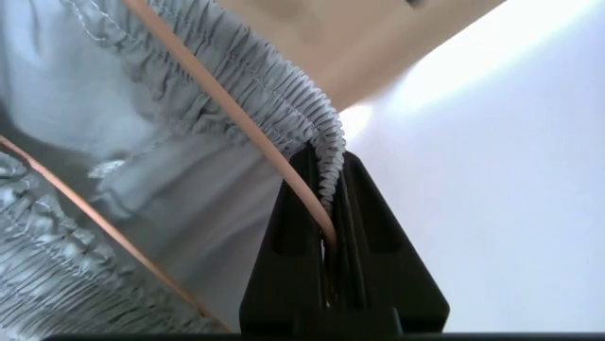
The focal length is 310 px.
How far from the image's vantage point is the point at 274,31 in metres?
0.811
